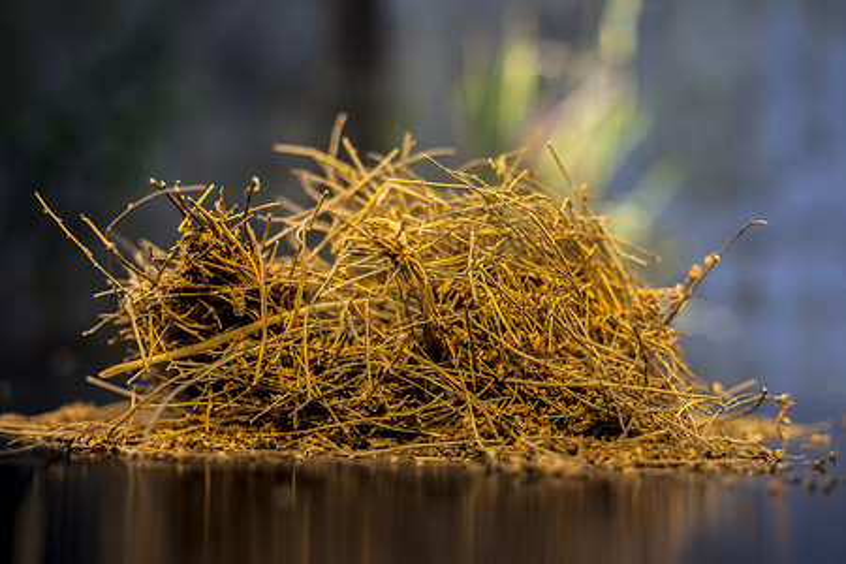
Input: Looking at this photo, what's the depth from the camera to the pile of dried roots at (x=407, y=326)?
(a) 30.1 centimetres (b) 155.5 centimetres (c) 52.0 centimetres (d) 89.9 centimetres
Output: (a)
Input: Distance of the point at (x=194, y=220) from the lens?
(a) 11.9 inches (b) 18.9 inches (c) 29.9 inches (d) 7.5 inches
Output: (a)
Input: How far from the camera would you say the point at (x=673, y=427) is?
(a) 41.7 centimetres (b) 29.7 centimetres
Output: (b)
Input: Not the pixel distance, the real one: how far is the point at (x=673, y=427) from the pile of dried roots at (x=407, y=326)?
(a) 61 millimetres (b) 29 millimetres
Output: (a)
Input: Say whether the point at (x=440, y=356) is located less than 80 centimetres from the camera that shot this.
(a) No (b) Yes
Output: (b)
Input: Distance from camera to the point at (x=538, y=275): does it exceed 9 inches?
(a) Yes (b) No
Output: (a)
